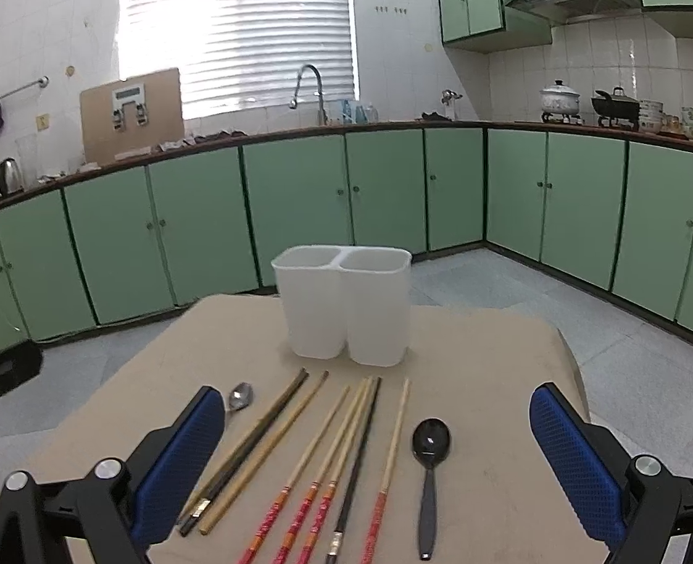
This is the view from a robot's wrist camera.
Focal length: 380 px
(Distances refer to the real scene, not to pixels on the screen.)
[INFO] Distance (pixel (276, 246), pixel (435, 55)): 178 centimetres
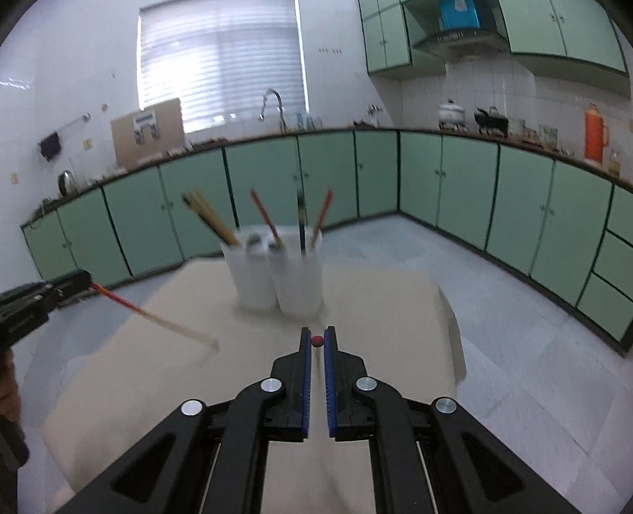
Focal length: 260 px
[INFO] Distance (pixel (319, 318), pixel (365, 62)): 266 centimetres
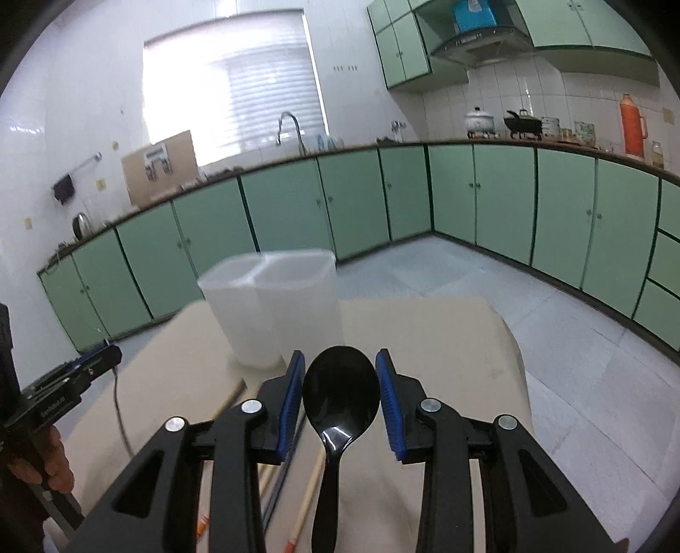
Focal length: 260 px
[INFO] Distance (pixel (424, 367), pixel (224, 88)): 229 centimetres
